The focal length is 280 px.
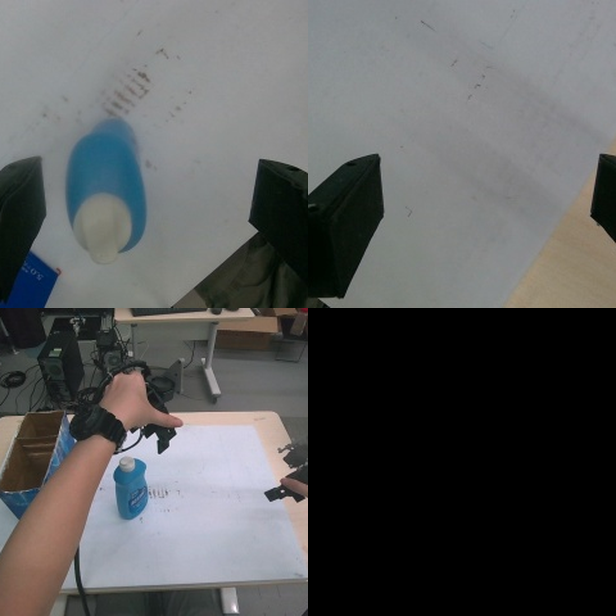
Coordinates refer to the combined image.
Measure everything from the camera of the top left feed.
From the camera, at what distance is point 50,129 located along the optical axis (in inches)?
12.68

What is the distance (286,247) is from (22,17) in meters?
0.334

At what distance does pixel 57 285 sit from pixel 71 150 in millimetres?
187

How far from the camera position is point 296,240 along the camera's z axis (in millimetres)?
82

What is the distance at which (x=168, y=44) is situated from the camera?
1.043 ft

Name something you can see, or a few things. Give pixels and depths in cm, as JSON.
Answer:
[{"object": "bottle", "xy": [107, 186], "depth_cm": 16.7}]

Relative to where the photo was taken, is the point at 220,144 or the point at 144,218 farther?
the point at 220,144

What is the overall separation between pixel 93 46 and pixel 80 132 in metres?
0.100

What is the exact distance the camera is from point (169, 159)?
343mm

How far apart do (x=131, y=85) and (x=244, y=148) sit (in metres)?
0.154

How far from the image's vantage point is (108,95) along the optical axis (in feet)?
1.055

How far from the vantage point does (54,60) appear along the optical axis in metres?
0.309

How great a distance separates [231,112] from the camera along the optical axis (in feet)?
1.114

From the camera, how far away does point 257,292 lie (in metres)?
0.486

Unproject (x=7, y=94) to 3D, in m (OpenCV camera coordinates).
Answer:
(-0.174, -0.071, 0.310)

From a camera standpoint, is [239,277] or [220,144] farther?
[239,277]

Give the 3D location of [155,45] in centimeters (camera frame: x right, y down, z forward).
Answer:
(0.1, -12.3, 31.7)

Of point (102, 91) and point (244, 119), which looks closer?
point (102, 91)
